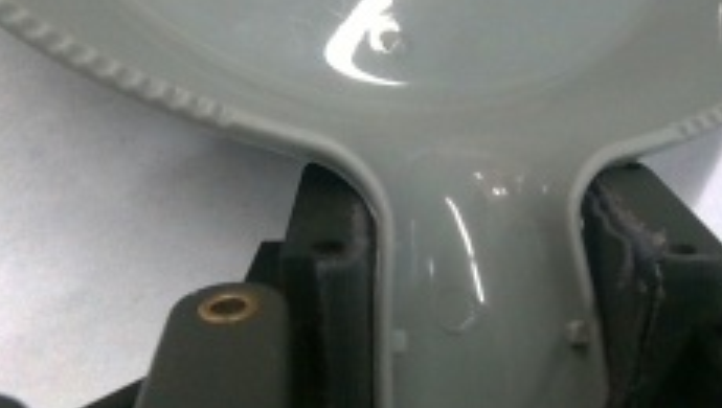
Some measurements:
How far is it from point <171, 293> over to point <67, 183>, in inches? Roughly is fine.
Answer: Around 1 in.
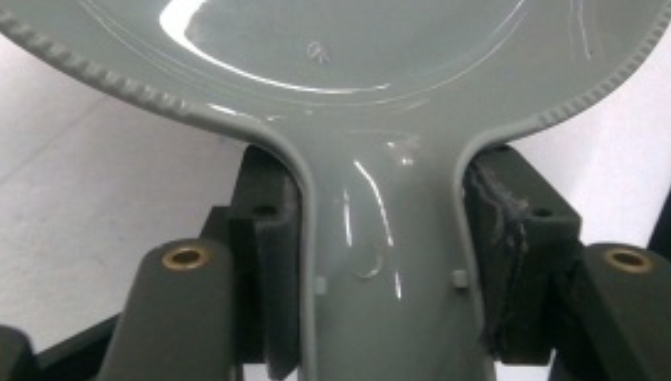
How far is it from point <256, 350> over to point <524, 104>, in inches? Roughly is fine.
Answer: Around 3 in.
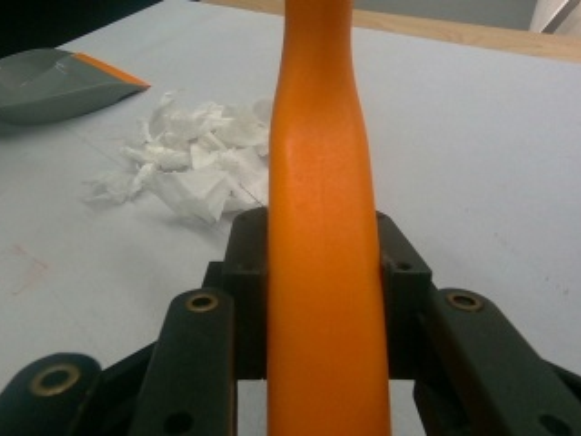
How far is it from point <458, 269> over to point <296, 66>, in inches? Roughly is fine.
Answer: Around 6 in.
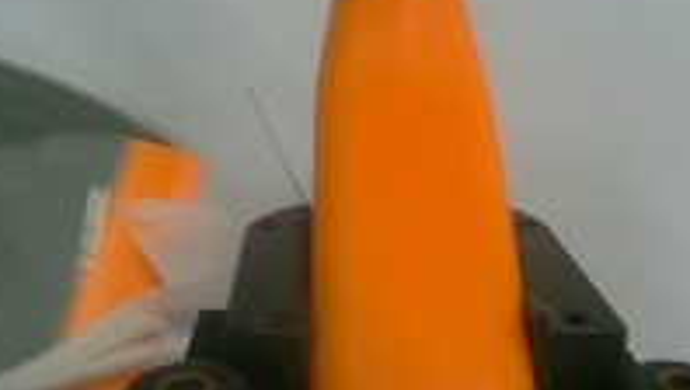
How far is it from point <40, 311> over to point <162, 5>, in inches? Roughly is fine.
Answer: Around 3 in.
